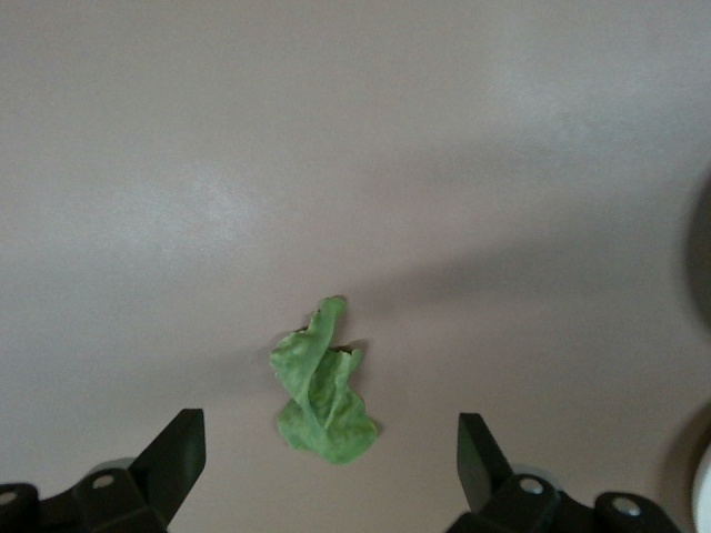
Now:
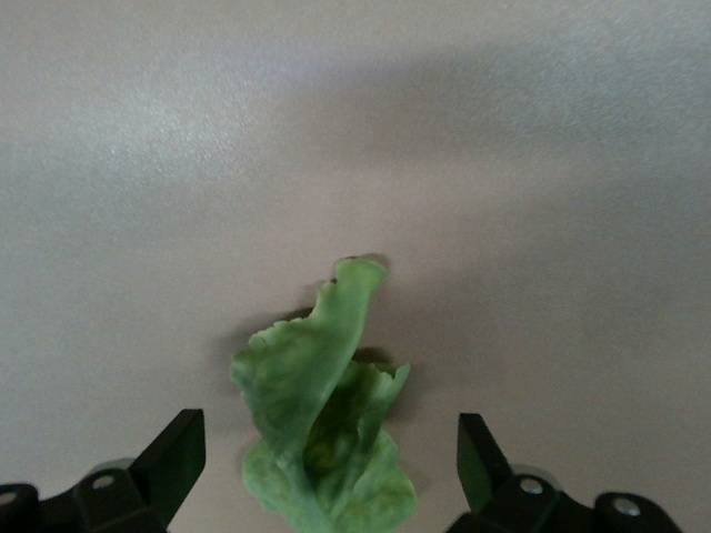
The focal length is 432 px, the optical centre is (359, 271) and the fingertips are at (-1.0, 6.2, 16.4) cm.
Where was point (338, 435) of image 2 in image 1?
[325, 388]
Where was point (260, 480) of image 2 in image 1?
[288, 422]
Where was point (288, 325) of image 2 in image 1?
[297, 334]
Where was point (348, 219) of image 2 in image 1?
[323, 279]
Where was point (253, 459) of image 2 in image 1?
[283, 413]
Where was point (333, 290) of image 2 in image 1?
[318, 315]
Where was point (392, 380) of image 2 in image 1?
[351, 356]
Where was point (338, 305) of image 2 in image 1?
[320, 322]
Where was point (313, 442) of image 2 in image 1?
[313, 392]
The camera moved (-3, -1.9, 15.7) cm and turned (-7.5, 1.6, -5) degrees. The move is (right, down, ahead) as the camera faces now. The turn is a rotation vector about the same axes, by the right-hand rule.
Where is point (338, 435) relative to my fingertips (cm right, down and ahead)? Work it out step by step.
Same point in image 1: (325, 388)
Lens distortion: small
Corrected for the turn = (325, 388) rotated by (7.5, -1.6, 5) degrees = (306, 326)
Parallax in y = 326 - 435 = -109 px
Pixels from centre = 326 - 271 = 55 px
Depth = (focal length * move down - pixels from centre * move ahead) / parallax = (432 * (-1.9) - 55 * 15.7) / (-109) = (-820.8 - 863.5) / (-109) = -1684.3 / (-109) = 15.5 cm
Right of the camera = (x - centre x) * depth / focal length = (338 - 359) * 15.5 / 432 = -0.8 cm
Down from the camera = (y - centre y) * depth / focal length = (435 - 271) * 15.5 / 432 = 5.9 cm
Offset = (right, down, depth) - fingertips = (-0.8, 5.9, 15.5) - (-1.0, 6.2, 16.4) = (0.2, -0.3, -0.9) cm
Between the fingers? yes
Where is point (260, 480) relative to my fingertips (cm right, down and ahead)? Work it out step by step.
Same point in image 1: (288, 422)
Lens distortion: small
Corrected for the turn = (288, 422) rotated by (7.5, -1.6, 5) degrees = (268, 355)
Parallax in y = 355 - 480 = -125 px
Pixels from centre = 355 - 271 = 84 px
Depth = (focal length * move down - pixels from centre * move ahead) / parallax = (432 * (-1.9) - 84 * 15.7) / (-125) = (-820.8 - 1318.8) / (-125) = -2139.6 / (-125) = 17.1 cm
Right of the camera = (x - centre x) * depth / focal length = (260 - 359) * 17.1 / 432 = -3.9 cm
Down from the camera = (y - centre y) * depth / focal length = (480 - 271) * 17.1 / 432 = 8.3 cm
Offset = (right, down, depth) - fingertips = (-3.9, 8.3, 17.1) - (-1.0, 6.2, 16.4) = (-2.9, 2.1, 0.7) cm
Between the fingers? no
